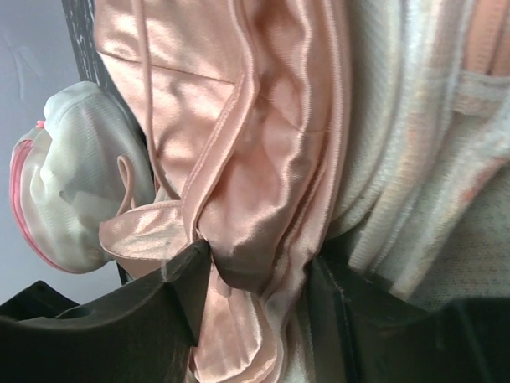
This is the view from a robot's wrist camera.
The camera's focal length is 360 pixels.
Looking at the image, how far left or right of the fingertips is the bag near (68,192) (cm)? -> left by 15
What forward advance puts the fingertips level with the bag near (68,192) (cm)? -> 11
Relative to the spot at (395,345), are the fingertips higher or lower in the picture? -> higher
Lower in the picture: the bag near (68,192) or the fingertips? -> the fingertips
